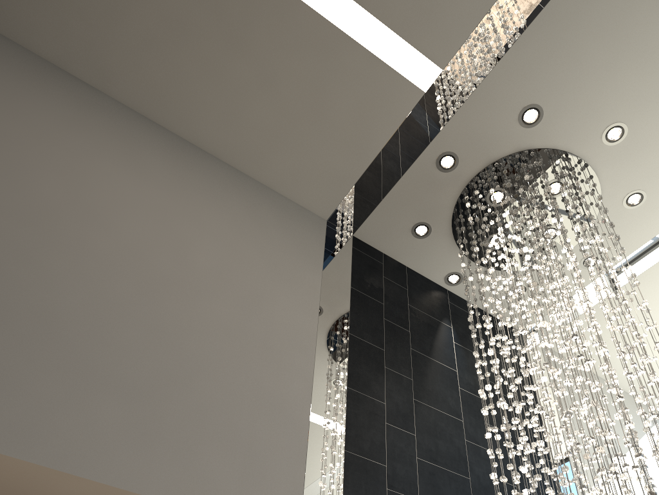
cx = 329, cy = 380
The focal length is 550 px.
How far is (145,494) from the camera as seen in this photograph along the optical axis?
2936 millimetres

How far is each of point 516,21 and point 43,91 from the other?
341cm

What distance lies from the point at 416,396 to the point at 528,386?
1133 millimetres

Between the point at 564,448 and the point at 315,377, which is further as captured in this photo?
the point at 564,448

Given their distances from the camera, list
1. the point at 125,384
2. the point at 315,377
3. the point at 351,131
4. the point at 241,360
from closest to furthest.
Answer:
the point at 125,384 < the point at 241,360 < the point at 315,377 < the point at 351,131

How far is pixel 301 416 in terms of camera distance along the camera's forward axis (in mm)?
3821

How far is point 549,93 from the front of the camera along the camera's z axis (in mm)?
4241

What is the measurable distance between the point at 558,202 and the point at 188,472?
13.1 feet

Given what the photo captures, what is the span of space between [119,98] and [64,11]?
65 cm

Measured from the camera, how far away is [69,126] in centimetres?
401

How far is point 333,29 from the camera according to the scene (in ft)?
13.0

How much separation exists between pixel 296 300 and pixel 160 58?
2.06 m

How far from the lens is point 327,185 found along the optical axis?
4952 mm

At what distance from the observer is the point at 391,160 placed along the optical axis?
4733 millimetres

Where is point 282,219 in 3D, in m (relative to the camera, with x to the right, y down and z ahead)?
(-0.41, -1.41, 4.86)

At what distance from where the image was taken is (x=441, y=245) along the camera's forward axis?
17.7 ft

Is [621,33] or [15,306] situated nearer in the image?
[15,306]

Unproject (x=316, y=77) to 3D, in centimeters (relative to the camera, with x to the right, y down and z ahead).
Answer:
(-10, -231, 423)

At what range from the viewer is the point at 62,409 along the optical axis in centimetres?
292

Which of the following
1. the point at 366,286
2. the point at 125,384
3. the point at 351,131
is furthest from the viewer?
the point at 366,286

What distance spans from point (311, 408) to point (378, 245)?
2.24m

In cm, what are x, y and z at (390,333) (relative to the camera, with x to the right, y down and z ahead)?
(54, -42, 489)

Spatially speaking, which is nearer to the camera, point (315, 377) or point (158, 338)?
point (158, 338)
